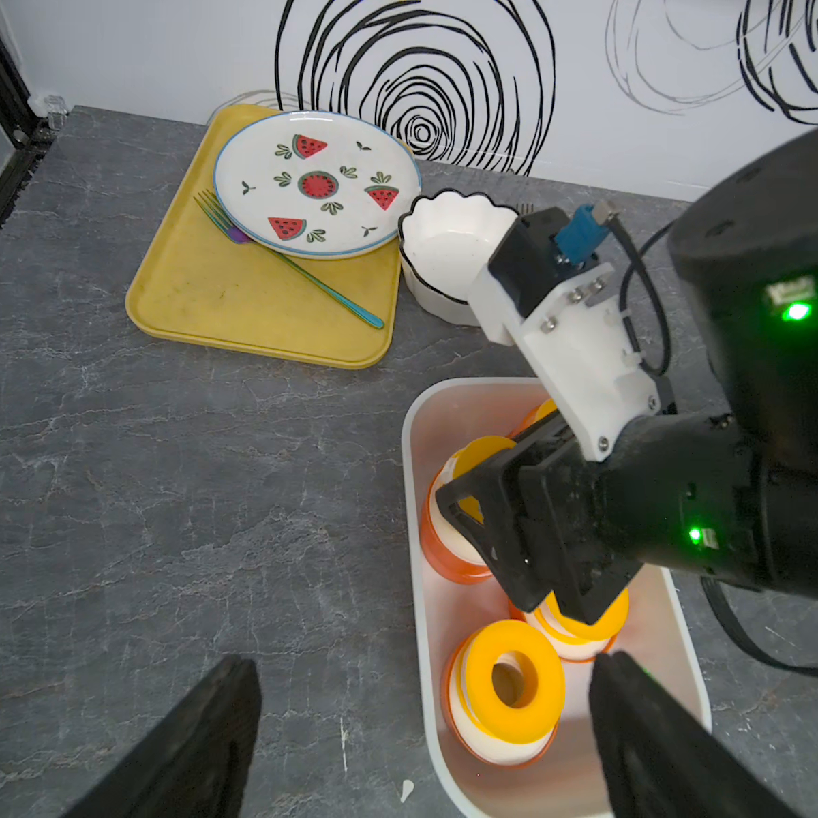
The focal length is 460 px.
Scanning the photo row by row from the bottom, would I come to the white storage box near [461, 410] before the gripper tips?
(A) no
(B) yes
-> A
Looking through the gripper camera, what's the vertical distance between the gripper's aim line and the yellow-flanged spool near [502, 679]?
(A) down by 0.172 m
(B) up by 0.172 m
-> A
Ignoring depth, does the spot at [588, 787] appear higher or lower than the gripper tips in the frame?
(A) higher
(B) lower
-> B
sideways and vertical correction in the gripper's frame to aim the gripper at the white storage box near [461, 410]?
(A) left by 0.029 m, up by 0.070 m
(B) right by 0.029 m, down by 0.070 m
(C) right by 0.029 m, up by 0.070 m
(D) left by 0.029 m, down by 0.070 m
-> B
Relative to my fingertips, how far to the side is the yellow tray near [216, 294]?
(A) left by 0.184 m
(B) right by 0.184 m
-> A
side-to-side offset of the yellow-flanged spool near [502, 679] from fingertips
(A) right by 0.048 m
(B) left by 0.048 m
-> A
